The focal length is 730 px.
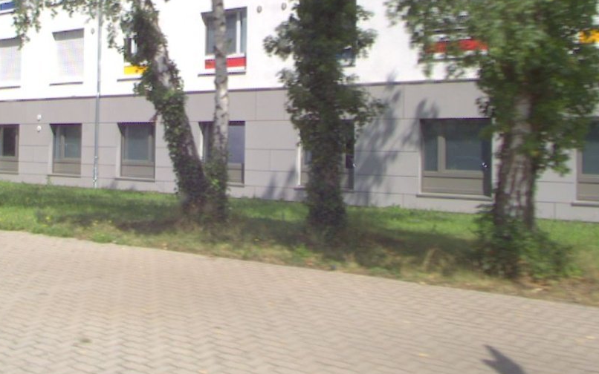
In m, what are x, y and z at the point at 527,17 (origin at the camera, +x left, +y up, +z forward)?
(-2.17, 1.60, 7.55)

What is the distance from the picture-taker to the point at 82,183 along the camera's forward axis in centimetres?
2460

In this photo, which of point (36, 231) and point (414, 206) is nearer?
point (36, 231)

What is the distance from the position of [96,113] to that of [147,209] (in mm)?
10423

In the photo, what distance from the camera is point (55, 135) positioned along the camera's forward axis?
83.7ft

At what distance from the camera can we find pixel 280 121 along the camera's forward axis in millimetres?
20626

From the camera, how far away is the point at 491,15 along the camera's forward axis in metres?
6.59

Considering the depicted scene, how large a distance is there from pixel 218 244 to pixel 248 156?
11.7 m

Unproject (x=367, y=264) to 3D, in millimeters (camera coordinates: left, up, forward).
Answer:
(-736, -839, 8740)

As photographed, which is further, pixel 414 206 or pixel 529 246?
pixel 414 206

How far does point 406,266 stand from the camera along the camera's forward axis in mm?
8639

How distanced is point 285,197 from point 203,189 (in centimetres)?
880

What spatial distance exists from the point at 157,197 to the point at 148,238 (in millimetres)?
9301

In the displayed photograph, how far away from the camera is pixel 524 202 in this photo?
27.9 ft

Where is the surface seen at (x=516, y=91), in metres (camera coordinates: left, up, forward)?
(-2.07, 0.92, 7.62)

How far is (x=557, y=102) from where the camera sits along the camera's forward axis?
7.78 m

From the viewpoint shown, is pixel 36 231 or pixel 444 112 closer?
pixel 36 231

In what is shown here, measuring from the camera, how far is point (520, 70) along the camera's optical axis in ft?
23.1

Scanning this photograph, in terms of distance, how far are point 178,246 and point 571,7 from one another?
17.6 ft

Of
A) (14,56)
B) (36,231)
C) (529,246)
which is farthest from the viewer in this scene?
(14,56)

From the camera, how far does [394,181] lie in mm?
19128

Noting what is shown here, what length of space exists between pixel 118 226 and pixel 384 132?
367 inches

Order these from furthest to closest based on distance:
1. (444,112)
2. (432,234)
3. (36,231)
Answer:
(444,112), (432,234), (36,231)
